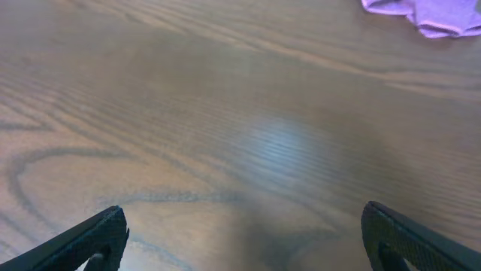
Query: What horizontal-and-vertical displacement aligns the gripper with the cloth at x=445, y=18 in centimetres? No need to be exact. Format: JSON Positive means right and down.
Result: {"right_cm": 26, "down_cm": -8}
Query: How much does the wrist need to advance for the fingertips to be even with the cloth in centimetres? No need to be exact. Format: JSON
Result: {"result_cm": 27}
